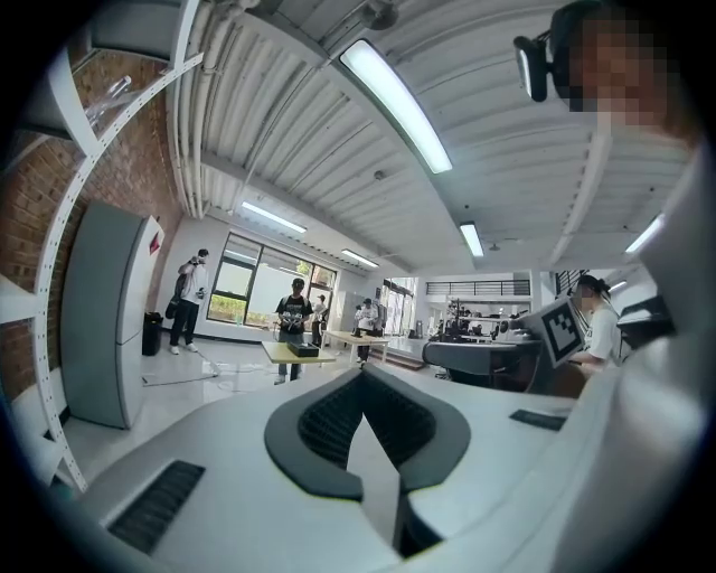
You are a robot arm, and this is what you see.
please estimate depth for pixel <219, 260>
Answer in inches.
125.2

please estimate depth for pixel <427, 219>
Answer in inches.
108.7

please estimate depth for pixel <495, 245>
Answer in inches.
99.4

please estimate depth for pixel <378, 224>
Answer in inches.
124.5

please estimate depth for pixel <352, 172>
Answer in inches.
78.2

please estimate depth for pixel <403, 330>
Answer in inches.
196.8

